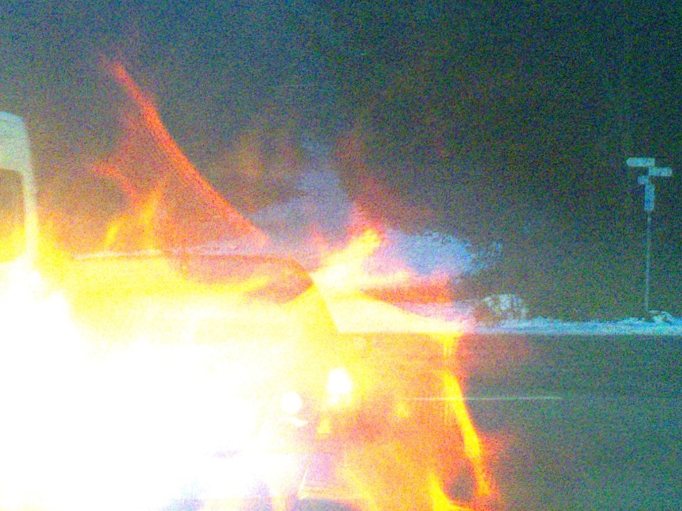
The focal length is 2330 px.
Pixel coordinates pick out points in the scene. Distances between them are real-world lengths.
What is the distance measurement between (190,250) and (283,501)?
1.09 meters

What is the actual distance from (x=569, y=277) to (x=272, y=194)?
32.2 meters

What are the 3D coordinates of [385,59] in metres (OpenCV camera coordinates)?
(1.08, -4.70, 56.43)

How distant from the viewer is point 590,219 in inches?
2170

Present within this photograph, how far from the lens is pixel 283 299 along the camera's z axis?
9.58m

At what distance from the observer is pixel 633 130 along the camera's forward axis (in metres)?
51.0

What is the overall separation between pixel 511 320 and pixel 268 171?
31646 millimetres

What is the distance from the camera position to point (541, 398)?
72.8 feet

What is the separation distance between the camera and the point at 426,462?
9.31 meters

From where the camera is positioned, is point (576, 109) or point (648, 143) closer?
point (648, 143)

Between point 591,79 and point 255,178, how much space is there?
43772 millimetres

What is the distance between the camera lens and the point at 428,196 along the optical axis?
5450 centimetres

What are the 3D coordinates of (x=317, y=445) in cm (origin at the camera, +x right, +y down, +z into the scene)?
(-10, 77, 952)

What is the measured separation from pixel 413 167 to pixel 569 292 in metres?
13.4

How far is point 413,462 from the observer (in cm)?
957

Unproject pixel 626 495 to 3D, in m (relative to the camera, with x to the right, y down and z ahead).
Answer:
(1.78, 1.49, 14.63)

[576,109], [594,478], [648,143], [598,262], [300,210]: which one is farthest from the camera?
[576,109]

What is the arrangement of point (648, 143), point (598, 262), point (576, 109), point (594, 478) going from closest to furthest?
point (594, 478) < point (598, 262) < point (648, 143) < point (576, 109)

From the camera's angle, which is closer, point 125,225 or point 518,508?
point 125,225

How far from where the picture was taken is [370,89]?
57.1 meters

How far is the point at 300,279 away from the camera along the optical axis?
32.4 feet

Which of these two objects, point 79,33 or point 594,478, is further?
point 594,478

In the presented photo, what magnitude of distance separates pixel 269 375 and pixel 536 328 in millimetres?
30144
